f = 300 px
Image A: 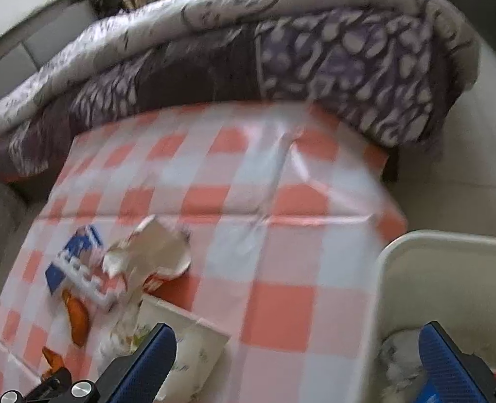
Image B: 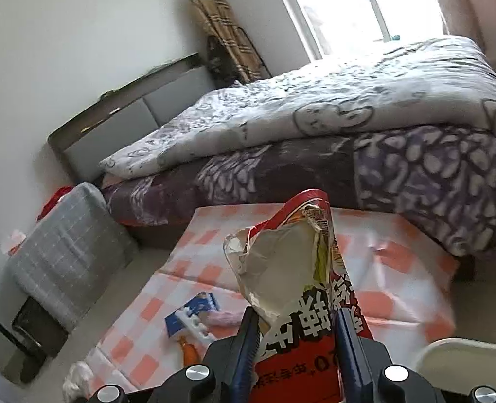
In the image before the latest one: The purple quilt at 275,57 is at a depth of 44.0 cm.
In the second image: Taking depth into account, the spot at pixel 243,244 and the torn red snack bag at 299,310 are 4.0 cm apart.
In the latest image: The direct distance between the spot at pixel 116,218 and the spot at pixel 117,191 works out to 13.9 cm.
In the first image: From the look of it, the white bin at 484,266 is 20.5 cm from the camera.
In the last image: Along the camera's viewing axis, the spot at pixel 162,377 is 42.5 cm out.
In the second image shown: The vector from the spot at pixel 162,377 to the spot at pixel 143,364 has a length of 6.9 cm.
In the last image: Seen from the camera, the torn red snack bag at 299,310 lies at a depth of 10.0 cm.
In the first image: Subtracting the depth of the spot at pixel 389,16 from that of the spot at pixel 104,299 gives -7.3 cm.
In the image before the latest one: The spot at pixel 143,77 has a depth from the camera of 55.0 cm.
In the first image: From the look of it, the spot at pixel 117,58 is 63.9 cm from the camera.
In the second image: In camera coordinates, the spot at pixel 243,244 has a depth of 12.8 cm.
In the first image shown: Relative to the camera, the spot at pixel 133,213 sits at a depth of 37.9 cm.
